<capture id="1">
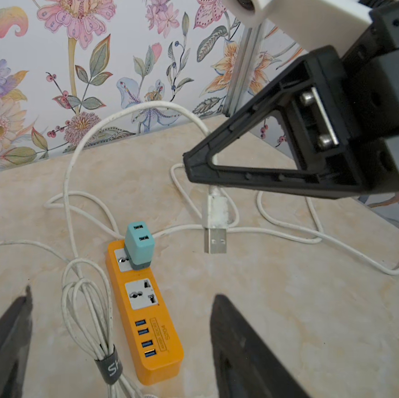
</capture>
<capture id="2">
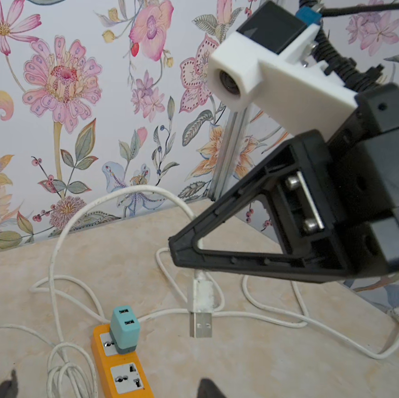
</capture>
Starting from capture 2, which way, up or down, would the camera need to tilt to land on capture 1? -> Down.
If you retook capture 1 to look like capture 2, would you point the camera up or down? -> Up.
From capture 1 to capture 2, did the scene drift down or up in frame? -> Down.
